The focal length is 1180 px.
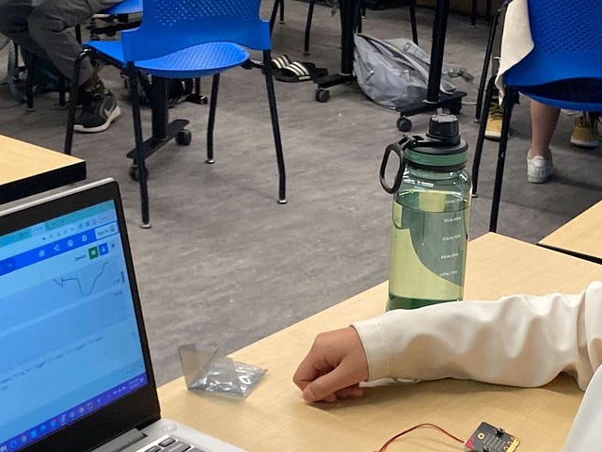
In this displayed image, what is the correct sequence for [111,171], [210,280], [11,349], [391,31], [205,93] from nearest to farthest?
1. [11,349]
2. [210,280]
3. [111,171]
4. [205,93]
5. [391,31]

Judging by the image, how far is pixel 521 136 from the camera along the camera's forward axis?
4.36 metres

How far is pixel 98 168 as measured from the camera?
381cm

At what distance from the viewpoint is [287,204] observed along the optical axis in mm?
3537

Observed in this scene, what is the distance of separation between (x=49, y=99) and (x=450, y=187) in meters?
3.46

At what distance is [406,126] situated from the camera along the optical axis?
3.56 meters

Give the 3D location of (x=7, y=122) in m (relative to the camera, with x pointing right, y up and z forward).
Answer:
(-1.05, 0.37, 4.33)

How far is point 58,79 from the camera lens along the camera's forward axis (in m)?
4.59

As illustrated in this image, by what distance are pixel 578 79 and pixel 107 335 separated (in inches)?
94.0

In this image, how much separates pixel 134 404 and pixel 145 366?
0.03 m

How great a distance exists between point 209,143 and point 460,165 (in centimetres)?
258

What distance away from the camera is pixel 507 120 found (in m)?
3.22

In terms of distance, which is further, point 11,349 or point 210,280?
point 210,280

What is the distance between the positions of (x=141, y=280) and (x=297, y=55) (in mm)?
2868

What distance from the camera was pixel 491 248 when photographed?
5.13 feet

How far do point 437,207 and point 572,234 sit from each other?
1.22 feet

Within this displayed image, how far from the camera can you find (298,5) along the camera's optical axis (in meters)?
6.79

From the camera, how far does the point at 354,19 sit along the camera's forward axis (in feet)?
16.3

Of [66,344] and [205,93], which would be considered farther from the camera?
[205,93]

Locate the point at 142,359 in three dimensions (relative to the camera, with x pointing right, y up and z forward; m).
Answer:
(-0.14, -0.12, 1.06)

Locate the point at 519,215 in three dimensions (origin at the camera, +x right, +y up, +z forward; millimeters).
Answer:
(655, 32, 3497)

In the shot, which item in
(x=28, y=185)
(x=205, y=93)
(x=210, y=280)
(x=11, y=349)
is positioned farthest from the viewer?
(x=205, y=93)

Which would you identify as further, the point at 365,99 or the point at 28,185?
the point at 365,99
